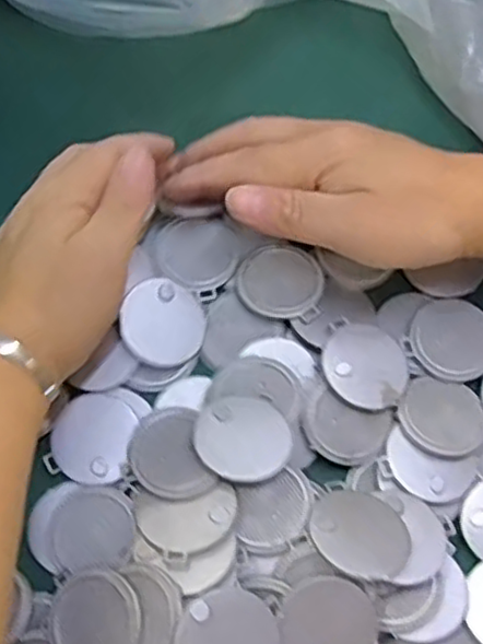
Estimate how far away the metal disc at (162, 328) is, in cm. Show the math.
Opposite edges: (162, 277), (162, 369)
Real span ≈ 4.2 cm
Span in the image = 369 - 277 = 92 px
Focal length ≈ 720 px
Depth = focal length * real span / span in the image = 720 * 4.2 / 92 = 32.9 cm
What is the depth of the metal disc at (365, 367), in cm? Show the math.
Opposite edges: (364, 323), (364, 411)
Real span ≈ 3.9 cm
Span in the image = 411 - 323 = 88 px
Depth = focal length * real span / span in the image = 720 * 3.9 / 88 = 31.9 cm
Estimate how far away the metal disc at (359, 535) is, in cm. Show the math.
Opposite edges: (309, 535), (409, 535)
Real span ≈ 4.1 cm
Span in the image = 409 - 309 = 100 px
Depth = focal length * real span / span in the image = 720 * 4.1 / 100 = 29.5 cm
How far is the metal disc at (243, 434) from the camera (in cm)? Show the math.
Opposite edges: (193, 440), (293, 440)
Real span ≈ 4.3 cm
Span in the image = 293 - 193 = 100 px
Depth = focal length * real span / span in the image = 720 * 4.3 / 100 = 31.0 cm
